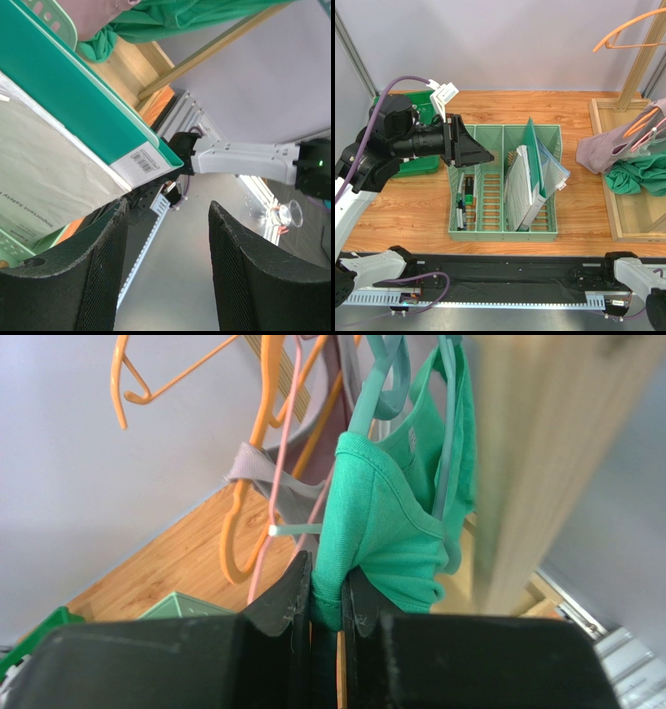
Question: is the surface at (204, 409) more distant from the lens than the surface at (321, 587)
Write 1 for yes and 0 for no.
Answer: 1

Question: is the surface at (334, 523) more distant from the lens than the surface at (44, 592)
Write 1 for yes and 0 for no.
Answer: 0

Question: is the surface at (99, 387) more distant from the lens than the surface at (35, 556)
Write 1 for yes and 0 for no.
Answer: 0

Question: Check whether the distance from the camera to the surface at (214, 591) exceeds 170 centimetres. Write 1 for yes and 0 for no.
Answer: 0

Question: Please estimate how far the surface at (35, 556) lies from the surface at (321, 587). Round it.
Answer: 95 centimetres

